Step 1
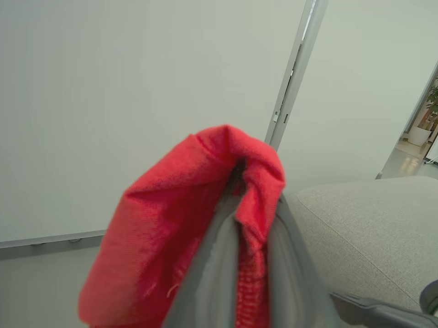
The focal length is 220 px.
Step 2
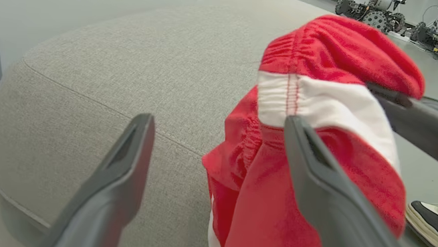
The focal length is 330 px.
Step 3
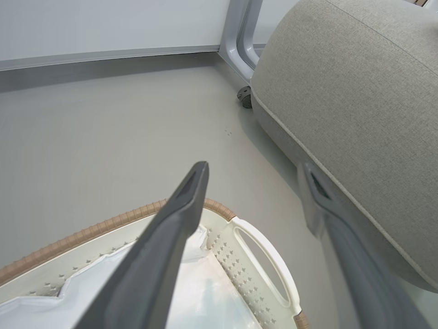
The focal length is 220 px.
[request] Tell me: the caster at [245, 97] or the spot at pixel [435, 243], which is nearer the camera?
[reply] The spot at pixel [435, 243].
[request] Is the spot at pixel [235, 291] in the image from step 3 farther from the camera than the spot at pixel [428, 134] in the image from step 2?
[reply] Yes.
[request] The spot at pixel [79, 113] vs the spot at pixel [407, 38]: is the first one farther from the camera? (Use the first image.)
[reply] No.
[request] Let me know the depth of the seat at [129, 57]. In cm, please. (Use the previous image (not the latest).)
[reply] About 45.6 cm.
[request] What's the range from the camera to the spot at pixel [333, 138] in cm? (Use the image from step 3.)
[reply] About 36.9 cm.
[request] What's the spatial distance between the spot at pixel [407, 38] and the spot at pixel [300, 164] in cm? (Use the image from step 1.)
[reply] About 73.3 cm.
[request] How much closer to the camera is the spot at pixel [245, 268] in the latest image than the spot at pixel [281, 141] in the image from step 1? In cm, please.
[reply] 58.9 cm.
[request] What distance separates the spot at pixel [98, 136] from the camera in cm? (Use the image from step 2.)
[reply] About 38.6 cm.
